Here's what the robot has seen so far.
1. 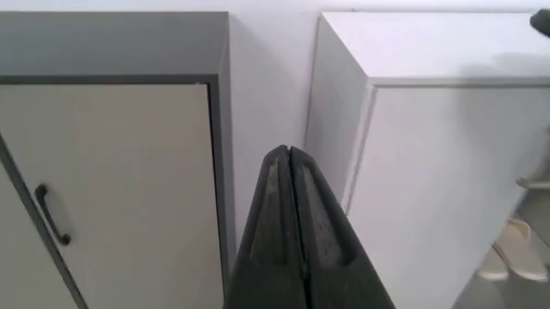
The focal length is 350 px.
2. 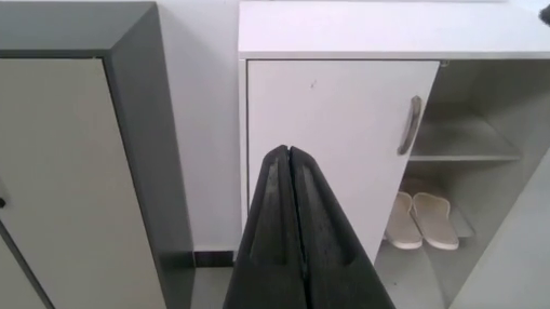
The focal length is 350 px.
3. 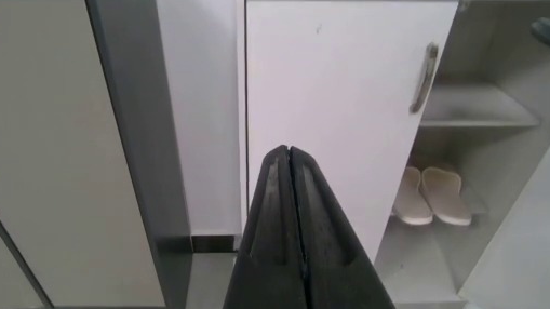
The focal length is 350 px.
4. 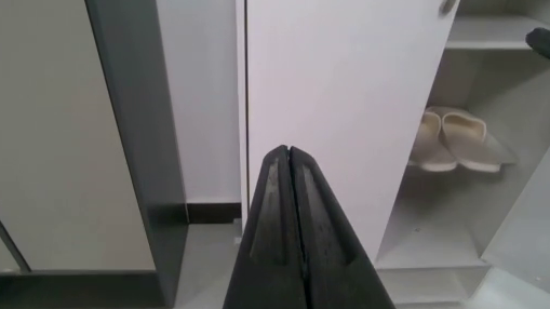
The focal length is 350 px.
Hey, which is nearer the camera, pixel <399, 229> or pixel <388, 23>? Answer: Pixel <388, 23>.
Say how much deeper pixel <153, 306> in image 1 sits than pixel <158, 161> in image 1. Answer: Around 17.7 cm.
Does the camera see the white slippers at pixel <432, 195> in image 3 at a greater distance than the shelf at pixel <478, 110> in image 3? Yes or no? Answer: Yes.
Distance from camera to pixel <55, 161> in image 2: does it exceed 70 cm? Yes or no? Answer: No.
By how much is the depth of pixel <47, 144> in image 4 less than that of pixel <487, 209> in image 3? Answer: 22.2 cm.
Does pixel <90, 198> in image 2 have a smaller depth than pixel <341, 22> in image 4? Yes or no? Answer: No.
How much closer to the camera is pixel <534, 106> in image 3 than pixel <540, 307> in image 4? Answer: 20.4 cm.
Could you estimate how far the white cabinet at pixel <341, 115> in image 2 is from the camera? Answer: Around 49.2 cm.
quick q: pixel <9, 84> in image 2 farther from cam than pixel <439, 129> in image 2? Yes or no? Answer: No.
